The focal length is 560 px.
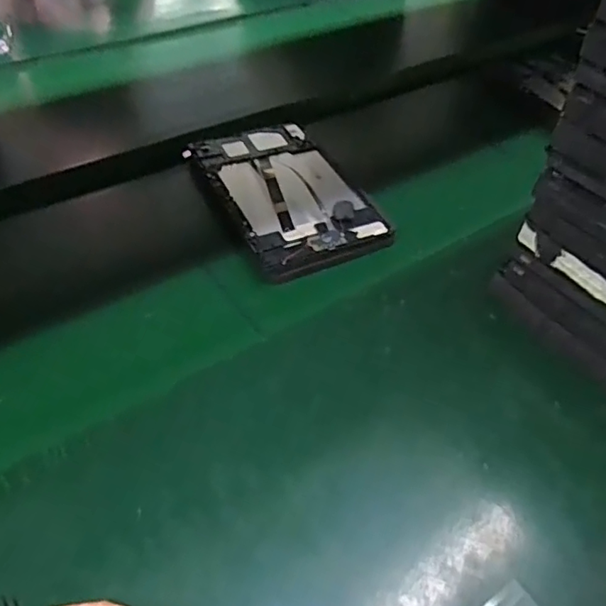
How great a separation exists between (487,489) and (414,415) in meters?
0.080

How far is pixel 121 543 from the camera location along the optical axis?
15.54 inches

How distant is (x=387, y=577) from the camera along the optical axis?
1.260ft

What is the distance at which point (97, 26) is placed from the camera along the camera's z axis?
113.7 centimetres

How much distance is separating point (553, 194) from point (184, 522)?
0.390 m

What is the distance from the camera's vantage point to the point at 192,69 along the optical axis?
1013 millimetres

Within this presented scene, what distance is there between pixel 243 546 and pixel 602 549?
0.854ft

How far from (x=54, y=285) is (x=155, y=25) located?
809 mm

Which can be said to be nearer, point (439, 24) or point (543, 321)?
point (543, 321)

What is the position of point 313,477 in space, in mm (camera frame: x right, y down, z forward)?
(8, 134, 433)

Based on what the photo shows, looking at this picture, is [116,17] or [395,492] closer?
[395,492]

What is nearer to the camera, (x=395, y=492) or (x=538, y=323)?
(x=395, y=492)

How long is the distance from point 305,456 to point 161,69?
0.807 meters

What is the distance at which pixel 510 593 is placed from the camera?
0.382 metres

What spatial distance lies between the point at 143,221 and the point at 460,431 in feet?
1.430

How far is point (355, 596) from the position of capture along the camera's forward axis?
37.4 centimetres

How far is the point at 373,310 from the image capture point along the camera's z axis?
550mm

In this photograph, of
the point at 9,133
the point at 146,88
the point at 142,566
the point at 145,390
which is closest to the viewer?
the point at 142,566

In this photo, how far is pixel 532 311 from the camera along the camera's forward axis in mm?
526

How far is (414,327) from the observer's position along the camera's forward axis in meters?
0.531

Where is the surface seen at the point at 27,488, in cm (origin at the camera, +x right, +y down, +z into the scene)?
(-20.3, 13.7, 41.7)

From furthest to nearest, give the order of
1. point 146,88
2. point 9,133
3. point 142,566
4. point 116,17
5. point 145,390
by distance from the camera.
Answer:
point 116,17
point 146,88
point 9,133
point 145,390
point 142,566

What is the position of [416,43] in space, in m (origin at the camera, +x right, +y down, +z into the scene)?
(0.263, -0.600, 1.292)
